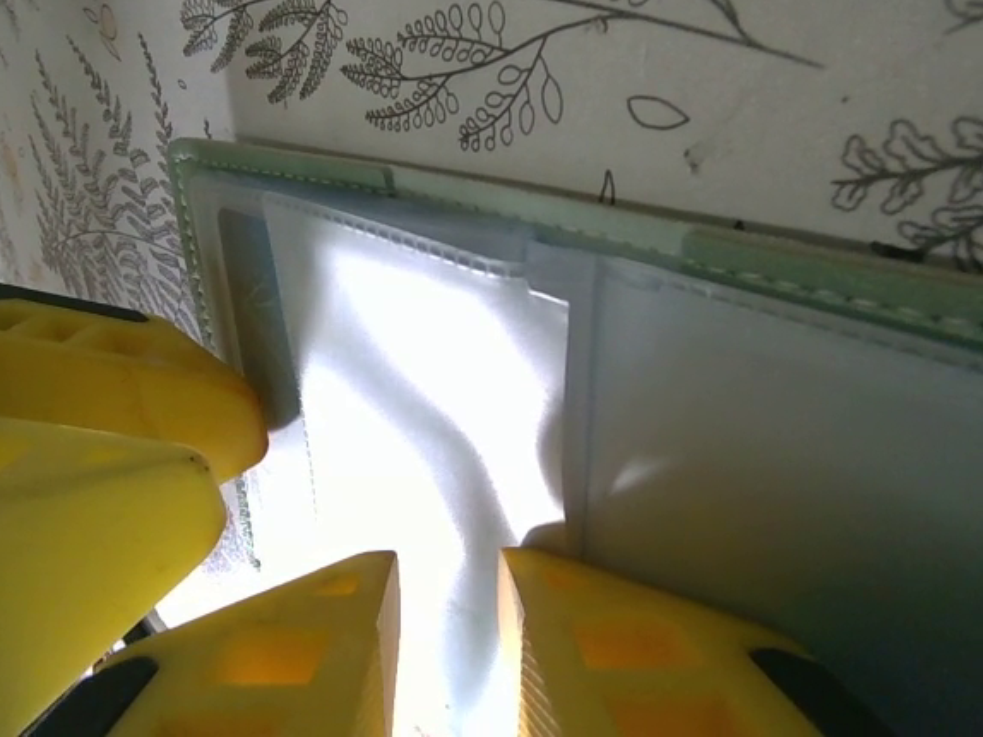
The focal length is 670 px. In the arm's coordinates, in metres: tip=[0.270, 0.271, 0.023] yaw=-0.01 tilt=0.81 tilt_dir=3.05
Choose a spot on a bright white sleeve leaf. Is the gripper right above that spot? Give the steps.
Bright white sleeve leaf: at (422, 395)
Going straight down, the gripper lands at: (499, 546)
Error right in the image ≈ -0.014 m
Error up in the image ≈ 0.020 m
Image right, in the arm's axes = (cos(yaw), sin(yaw)) = (cos(-0.01), sin(-0.01)) = (1.000, -0.010)
Image up, in the arm's axes = (-sin(yaw), cos(yaw)) = (0.010, 1.000)
Move = error right × image right + error up × image up = -0.014 × (1.000, -0.010) + 0.020 × (0.010, 1.000) = (-0.014, 0.020) m
Target = tip + move = (0.270, 0.271) + (-0.014, 0.020) = (0.256, 0.291) m
Length of the move = √((-0.014)² + 0.020²) = 0.024 m
Lined up (within 0.02 m)? 0.024 ≥ 0.02, so no
